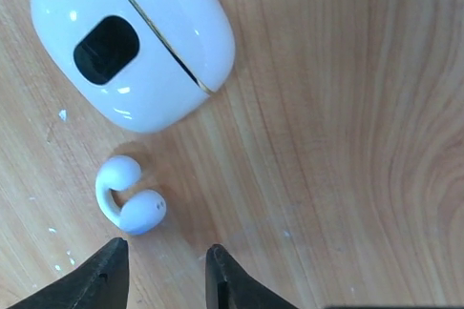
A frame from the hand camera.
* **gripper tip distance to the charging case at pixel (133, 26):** 8 cm
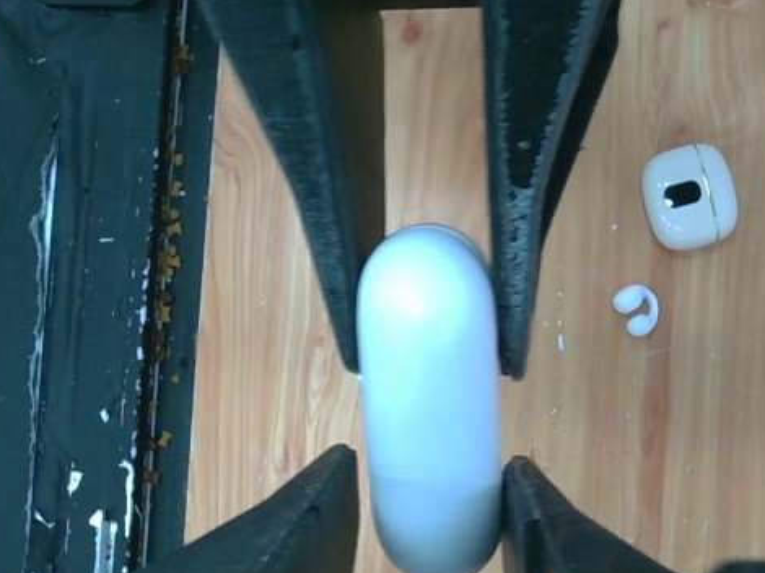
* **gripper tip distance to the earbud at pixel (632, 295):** 26 cm
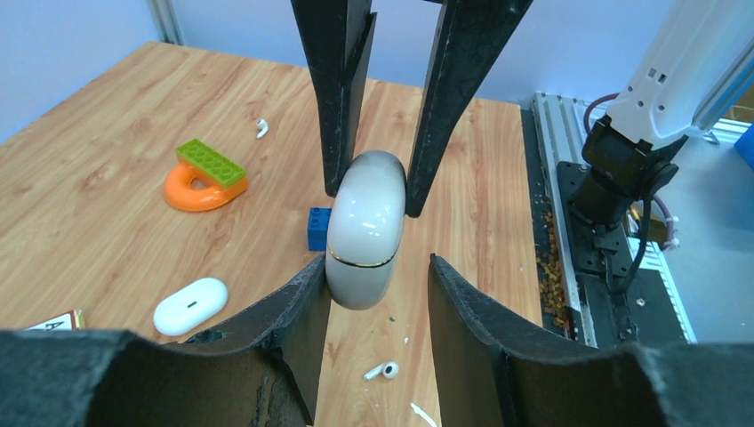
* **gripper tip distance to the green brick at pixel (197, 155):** 41 cm
